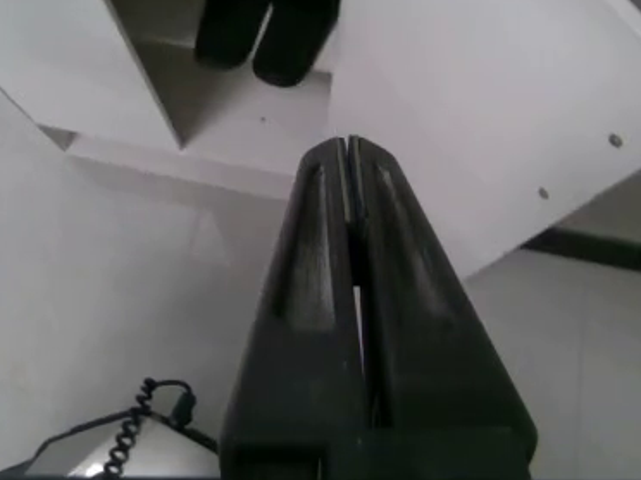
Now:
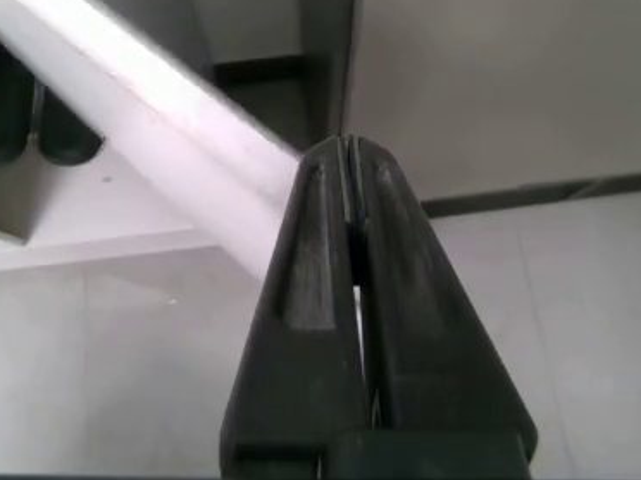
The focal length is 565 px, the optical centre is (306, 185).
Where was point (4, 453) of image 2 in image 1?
[94, 317]
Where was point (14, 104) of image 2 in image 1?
[245, 26]
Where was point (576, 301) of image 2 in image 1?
[620, 360]
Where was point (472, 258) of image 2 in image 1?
[539, 292]
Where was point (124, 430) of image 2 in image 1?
[198, 333]
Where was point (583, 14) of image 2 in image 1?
out of view
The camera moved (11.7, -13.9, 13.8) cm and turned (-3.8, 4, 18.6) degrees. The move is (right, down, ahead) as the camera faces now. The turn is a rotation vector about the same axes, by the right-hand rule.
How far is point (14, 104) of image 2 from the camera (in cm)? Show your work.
Same point in image 1: (245, 26)
Lens distortion: small
Corrected for the turn = (245, 26) rotated by (3.8, -4, -18.6) degrees = (148, 18)
Shift in x = 148 − 14 = 134 px
Pixels from centre = 148 − 306 = -158 px
Depth = (focal length × move right − pixels from centre × move ahead) ÷ shift = (565 × 11.7 − (-158) × 13.8) ÷ 134 = (6610.5 − (-2180.4)) ÷ 134 = 8790.9 ÷ 134 = 65.6 cm
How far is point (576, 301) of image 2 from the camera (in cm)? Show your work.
Same point in image 1: (620, 360)
Lens distortion: small
Corrected for the turn = (620, 360) rotated by (3.8, -4, -18.6) degrees = (598, 218)
Shift in y = 218 − 301 = -83 px
Pixels from centre = 218 − 185 = 33 px
Depth = (focal length × move down − pixels from centre × move ahead) ÷ shift = (565 × (-13.9) − 33 × 13.8) ÷ (-83) = (-7853.5 − 455.4) ÷ (-83) = -8308.9 ÷ (-83) = 100.1 cm
